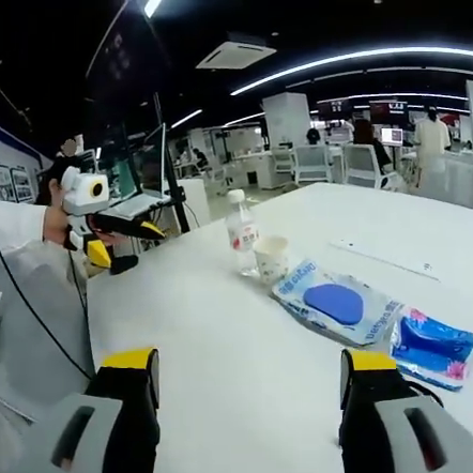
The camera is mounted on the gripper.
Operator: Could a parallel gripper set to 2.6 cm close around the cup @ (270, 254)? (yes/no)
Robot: no
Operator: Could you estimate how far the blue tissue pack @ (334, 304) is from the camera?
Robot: About 0.335 m from the camera.
